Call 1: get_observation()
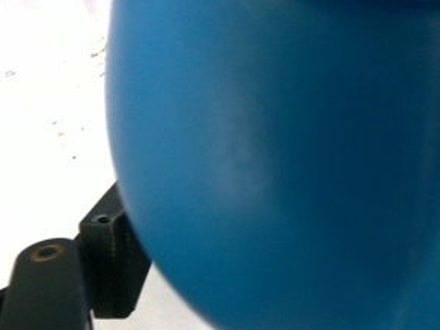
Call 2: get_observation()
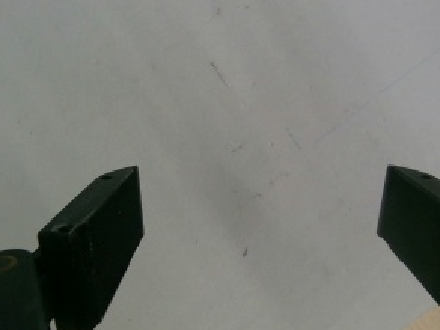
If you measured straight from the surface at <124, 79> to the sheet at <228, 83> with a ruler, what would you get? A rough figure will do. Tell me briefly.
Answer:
About 5 cm, straight-line.
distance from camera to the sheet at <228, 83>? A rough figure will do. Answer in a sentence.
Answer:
That's 17 cm.
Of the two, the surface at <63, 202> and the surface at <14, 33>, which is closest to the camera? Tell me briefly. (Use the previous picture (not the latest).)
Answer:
the surface at <63, 202>
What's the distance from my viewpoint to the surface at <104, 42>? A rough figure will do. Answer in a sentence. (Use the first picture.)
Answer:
I'd estimate 25 cm.
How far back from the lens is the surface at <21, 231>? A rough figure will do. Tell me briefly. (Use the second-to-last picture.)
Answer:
Maybe 19 cm.
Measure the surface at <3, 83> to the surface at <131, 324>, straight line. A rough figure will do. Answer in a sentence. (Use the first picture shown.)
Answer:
It's about 19 cm.
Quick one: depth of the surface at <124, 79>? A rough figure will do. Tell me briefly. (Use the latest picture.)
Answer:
Close to 17 cm.
